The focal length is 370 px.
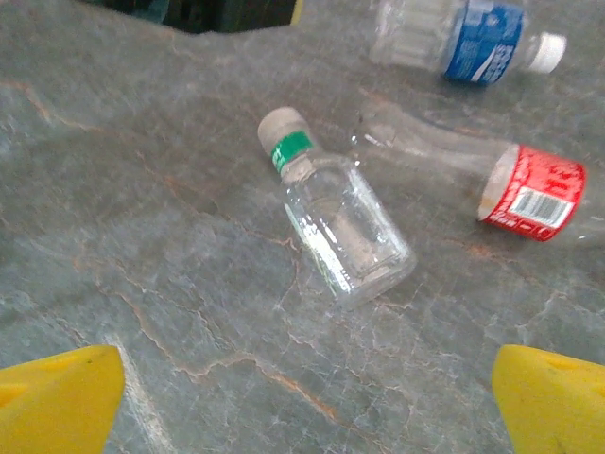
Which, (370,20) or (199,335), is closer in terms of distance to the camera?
(199,335)

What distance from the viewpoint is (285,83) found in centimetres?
36.3

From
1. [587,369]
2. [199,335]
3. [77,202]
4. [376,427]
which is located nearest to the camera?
[587,369]

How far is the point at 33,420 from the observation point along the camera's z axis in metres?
0.07

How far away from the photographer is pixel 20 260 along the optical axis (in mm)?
309

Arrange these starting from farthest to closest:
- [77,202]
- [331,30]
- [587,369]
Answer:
[331,30] → [77,202] → [587,369]

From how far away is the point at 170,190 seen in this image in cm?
32.7

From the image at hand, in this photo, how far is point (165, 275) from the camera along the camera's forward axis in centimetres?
29.8

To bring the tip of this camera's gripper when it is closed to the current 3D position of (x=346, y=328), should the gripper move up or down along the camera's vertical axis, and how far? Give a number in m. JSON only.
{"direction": "down", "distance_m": 0.044}

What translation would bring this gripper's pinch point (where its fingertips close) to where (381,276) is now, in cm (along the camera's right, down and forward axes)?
(4.7, -0.2, 13.8)

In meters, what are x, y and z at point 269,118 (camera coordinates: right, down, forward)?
(-0.029, -0.085, 0.298)

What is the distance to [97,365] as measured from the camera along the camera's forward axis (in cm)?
8.4

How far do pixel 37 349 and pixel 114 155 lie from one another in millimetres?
174

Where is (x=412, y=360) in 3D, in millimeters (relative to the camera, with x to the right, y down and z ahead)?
(77, 99, 267)

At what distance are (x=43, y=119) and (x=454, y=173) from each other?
396mm

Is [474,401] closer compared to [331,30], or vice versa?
[474,401]

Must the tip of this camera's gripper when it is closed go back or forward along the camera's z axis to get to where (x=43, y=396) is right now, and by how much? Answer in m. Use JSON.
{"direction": "back", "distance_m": 0.026}

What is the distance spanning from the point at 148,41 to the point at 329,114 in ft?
0.71

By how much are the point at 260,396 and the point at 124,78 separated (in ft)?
1.09

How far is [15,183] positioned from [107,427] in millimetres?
343

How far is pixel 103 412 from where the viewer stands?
3.40 inches

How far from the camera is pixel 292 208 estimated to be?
0.27 meters

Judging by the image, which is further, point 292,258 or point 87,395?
point 292,258

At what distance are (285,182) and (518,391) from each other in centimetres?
21.9

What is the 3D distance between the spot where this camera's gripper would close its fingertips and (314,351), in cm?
18.9

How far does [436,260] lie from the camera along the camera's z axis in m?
0.29

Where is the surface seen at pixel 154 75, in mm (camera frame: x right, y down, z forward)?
(-155, -152, 375)
